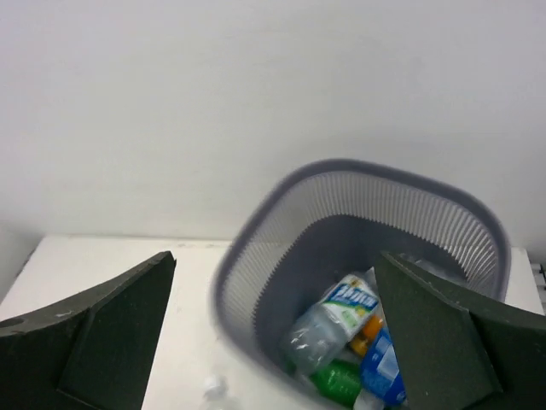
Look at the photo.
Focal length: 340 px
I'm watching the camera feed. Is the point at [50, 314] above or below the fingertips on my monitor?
The point at [50, 314] appears below the fingertips in the shot.

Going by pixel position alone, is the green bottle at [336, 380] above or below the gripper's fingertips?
The green bottle at [336, 380] appears below the gripper's fingertips in the image.

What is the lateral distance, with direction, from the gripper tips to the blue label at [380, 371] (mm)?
Roughly 139 mm right.

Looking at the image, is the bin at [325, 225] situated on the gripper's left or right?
That's right.

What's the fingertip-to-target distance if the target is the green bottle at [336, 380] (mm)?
402 mm.

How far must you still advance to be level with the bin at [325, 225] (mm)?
I'd say 215 mm.

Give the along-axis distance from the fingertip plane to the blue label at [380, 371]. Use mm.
About 50 mm along the axis.

